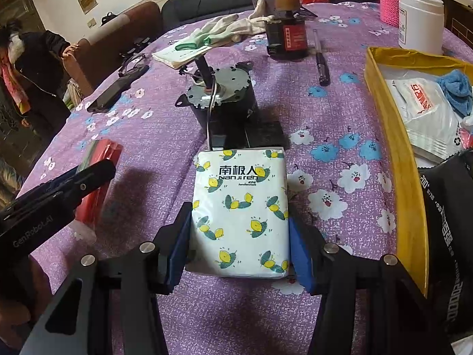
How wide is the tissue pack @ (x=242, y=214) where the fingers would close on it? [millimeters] About 50mm.
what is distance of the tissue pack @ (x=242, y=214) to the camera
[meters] About 0.104m.
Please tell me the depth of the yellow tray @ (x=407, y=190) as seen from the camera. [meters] About 0.092m.
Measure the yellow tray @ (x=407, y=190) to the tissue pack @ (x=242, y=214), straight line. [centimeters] About 10.0cm.
